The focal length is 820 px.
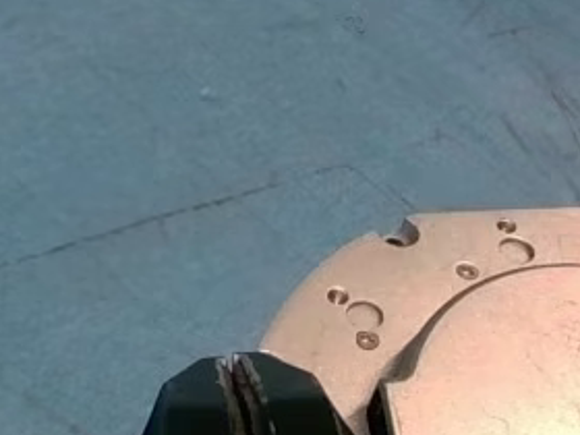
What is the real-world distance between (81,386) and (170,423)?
0.070m

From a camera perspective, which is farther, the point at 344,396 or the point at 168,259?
the point at 168,259

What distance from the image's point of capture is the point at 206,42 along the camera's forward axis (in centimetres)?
22.2

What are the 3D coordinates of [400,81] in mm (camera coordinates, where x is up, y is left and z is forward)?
(37, -30, 240)

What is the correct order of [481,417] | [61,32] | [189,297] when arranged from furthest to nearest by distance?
[61,32] > [189,297] > [481,417]

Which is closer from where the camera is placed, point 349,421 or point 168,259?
point 349,421

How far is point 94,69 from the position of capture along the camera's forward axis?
199mm

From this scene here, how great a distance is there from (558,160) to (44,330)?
0.504ft

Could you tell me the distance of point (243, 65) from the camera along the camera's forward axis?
221 mm

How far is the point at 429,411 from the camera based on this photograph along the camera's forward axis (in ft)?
0.329

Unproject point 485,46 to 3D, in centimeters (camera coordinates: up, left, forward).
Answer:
(5.2, -5.9, 26.8)

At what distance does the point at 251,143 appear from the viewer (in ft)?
0.655

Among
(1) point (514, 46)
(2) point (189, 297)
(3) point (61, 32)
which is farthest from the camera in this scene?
(1) point (514, 46)

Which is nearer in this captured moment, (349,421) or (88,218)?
(349,421)

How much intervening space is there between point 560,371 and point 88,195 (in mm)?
103

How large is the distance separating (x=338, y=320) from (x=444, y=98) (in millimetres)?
142

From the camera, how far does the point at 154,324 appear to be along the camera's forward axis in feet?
0.508

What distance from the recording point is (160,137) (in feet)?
0.624

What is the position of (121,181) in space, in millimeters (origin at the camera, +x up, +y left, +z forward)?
(8, 37, 177)

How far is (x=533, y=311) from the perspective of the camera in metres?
0.111

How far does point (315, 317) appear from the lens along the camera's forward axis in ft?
0.371

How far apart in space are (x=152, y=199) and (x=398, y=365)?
0.275 ft

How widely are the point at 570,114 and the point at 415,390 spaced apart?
174mm
